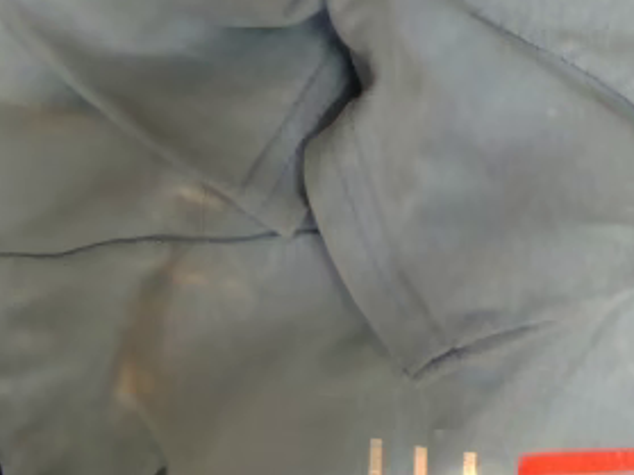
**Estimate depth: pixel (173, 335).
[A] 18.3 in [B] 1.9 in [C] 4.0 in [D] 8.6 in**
D

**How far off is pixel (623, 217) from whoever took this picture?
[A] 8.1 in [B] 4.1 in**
A

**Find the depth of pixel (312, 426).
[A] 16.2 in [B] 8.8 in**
B

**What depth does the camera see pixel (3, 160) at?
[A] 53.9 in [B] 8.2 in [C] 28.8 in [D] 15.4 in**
B

